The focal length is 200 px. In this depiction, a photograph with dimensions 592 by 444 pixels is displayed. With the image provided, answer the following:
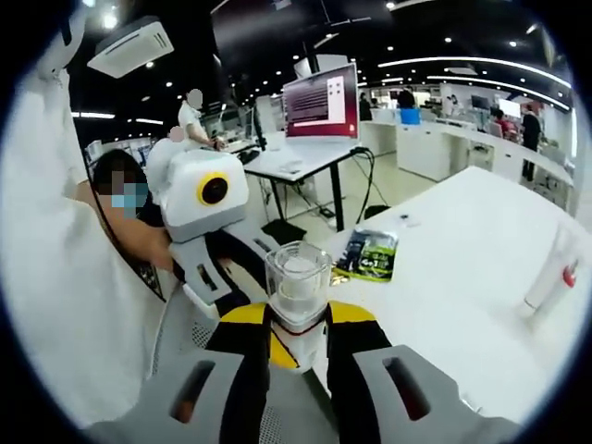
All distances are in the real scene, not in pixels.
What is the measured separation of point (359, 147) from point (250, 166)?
0.313 m

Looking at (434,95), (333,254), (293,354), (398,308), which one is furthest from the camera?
(434,95)

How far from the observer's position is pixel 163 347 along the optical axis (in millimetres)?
112

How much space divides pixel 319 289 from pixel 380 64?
6.046m

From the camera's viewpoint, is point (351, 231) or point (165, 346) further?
point (351, 231)

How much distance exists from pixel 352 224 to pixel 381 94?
450.2 cm

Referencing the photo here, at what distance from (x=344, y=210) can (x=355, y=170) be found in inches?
50.90

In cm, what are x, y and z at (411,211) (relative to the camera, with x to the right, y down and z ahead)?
(32.2, -2.0, 49.0)

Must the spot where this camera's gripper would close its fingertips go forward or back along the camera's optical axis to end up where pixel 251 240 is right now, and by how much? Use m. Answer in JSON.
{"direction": "forward", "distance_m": 0.039}

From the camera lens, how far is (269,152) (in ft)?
2.087

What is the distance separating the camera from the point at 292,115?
2.122 ft

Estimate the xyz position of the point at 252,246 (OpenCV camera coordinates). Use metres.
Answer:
(-0.039, 0.024, 0.162)

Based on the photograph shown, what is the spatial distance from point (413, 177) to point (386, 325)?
280.4 centimetres

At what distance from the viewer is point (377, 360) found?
0.049m

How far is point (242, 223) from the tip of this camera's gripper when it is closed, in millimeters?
93

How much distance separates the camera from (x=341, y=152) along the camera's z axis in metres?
0.455

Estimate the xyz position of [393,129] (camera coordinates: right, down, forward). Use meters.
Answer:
(1.870, -1.725, 3.211)

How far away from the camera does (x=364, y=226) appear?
47.7 centimetres

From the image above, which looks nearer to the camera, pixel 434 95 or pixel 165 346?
pixel 165 346

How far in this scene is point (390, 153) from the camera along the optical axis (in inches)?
138.23

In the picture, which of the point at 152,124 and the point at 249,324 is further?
the point at 152,124

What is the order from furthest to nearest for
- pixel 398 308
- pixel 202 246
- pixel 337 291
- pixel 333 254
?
pixel 333 254
pixel 337 291
pixel 398 308
pixel 202 246

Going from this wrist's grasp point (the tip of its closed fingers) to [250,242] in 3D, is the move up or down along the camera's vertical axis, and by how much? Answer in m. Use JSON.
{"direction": "up", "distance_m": 0.034}

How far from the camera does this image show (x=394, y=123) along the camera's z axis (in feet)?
8.256

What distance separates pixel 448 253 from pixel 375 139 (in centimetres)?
352.4

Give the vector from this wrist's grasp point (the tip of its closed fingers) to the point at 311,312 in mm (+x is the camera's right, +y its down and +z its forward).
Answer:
(-5, -8, -37)

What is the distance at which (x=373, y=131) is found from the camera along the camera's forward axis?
3.189 metres
